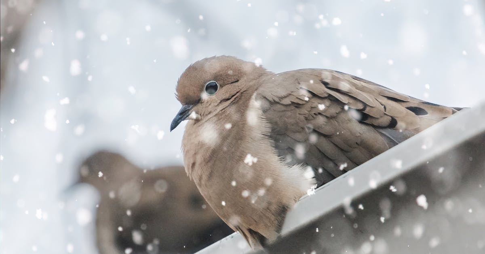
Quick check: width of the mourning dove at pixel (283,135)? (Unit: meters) 0.107 m
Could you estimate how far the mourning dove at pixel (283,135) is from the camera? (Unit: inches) 19.2 in
